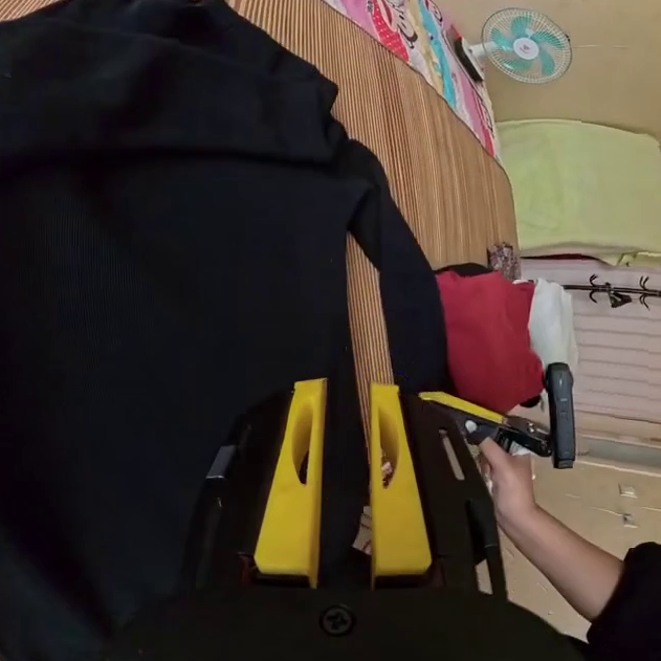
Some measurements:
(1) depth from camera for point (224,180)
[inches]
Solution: Approximately 11.3 inches.
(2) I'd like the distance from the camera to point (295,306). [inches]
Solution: Approximately 13.6 inches.
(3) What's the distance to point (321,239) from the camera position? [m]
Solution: Approximately 0.380 metres.
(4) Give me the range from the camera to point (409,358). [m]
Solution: Approximately 0.492 metres.
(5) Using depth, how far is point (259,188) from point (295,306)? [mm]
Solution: Approximately 143 millimetres.
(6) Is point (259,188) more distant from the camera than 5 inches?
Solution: Yes.
